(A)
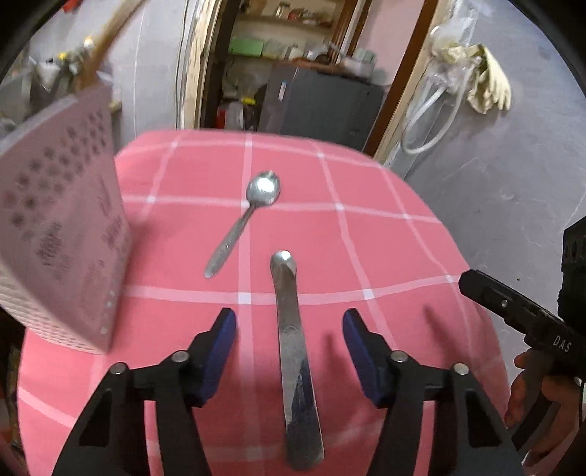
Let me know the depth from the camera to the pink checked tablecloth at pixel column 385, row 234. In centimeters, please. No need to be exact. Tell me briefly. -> Looks like 24 centimetres.
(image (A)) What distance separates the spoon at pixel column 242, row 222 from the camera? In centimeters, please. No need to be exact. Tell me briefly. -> Close to 21 centimetres.
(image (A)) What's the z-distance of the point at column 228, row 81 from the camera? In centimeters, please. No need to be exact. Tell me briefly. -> It's about 141 centimetres away.
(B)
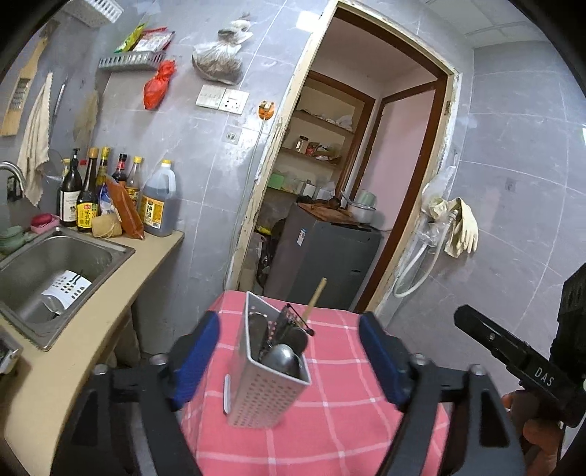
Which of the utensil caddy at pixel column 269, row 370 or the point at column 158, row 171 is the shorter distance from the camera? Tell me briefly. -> Going with the utensil caddy at pixel column 269, row 370.
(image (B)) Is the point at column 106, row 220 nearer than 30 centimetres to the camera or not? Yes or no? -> no
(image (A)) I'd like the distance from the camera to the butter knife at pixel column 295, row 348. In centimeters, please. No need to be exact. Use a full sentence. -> The butter knife at pixel column 295, row 348 sits about 14 centimetres away.
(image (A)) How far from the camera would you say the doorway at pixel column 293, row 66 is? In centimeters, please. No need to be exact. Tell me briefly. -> 76 centimetres or so.
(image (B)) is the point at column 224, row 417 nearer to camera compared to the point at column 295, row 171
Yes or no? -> yes
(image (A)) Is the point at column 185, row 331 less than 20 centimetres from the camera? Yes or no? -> yes
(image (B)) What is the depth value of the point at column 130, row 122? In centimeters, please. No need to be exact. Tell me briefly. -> 57 centimetres from the camera.
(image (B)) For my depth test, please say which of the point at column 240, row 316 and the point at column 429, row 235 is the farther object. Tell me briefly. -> The point at column 429, row 235, it's more distant.
